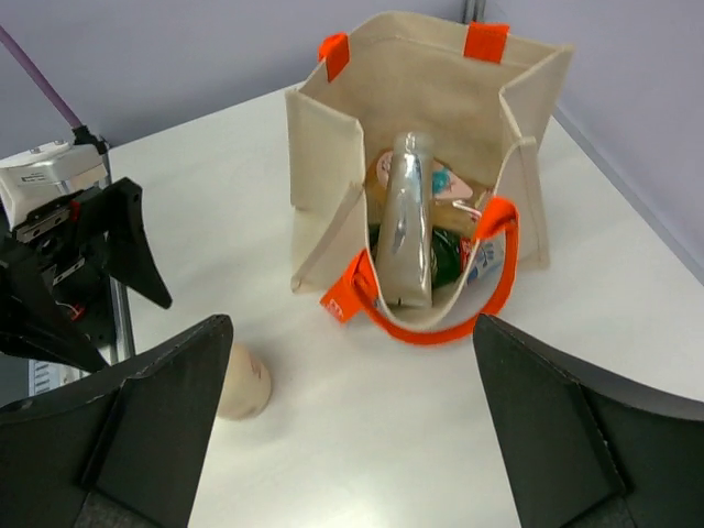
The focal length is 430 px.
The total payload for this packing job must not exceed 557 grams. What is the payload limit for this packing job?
557 grams
Depth-wise, which is further back, the surface at (491, 153) or the bag at pixel (330, 154)?
the surface at (491, 153)
Give me the depth of the surface at (440, 156).
22.5 inches
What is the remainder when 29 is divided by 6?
5
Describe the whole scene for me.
An open cream bag with orange handles stands on a white table, with a shiny silver cylindrical item and several other things inside it. A pale rounded object sits on the table, partly hidden by one of the dark gripper fingers in the foreground. Another black gripper is visible at the left, and the walls behind are plain and greyish.
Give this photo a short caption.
Open cream bag on a white table
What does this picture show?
It shows an open cream bag filled with assorted items on a white table, seen between the dark fingers of a gripper.
depth of the silver tube at pixel (406, 219)
19.0 inches
